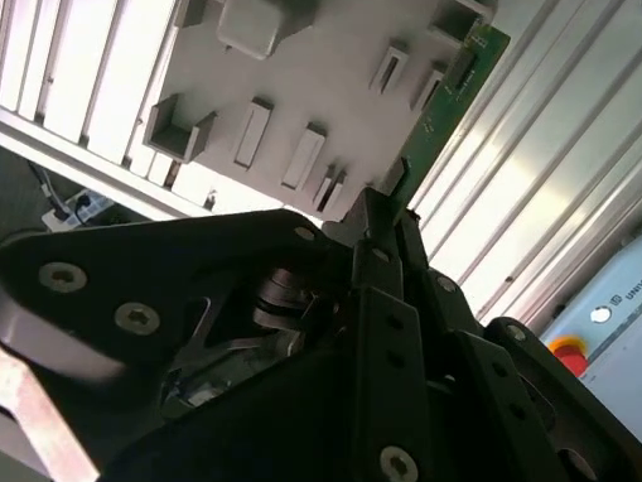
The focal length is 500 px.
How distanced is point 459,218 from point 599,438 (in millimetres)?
358

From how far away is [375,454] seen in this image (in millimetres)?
63

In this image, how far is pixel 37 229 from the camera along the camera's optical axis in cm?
150.0

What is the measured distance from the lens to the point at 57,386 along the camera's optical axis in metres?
0.070

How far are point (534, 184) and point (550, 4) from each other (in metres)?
0.139

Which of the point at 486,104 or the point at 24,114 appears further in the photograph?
the point at 24,114

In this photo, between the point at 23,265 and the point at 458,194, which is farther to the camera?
the point at 458,194

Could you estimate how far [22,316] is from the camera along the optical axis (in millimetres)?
68

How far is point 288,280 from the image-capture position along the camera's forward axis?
0.359 ft

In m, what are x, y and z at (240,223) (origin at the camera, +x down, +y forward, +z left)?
(-0.004, 0.107, 0.017)

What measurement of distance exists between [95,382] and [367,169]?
1.199 feet

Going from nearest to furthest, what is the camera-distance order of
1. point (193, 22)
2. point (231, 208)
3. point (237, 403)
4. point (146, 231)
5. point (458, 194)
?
1. point (237, 403)
2. point (146, 231)
3. point (193, 22)
4. point (458, 194)
5. point (231, 208)

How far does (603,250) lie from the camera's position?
43.4cm

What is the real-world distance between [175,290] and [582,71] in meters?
0.388

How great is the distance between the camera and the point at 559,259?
0.445m

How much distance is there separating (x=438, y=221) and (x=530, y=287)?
0.373ft

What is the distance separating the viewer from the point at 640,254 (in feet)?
1.279

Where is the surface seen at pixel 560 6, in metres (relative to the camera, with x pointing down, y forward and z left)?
(-0.169, 0.352, -0.173)

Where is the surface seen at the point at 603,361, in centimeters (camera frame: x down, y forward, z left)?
(11.3, 44.7, -26.5)

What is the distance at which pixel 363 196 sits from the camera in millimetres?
156

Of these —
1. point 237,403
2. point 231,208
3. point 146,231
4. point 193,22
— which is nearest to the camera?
point 237,403

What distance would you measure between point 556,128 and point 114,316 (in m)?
0.400

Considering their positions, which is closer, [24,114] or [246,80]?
[246,80]
